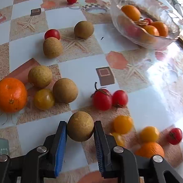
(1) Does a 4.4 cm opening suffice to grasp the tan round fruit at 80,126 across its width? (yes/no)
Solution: Yes
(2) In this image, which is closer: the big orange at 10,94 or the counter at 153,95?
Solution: The big orange
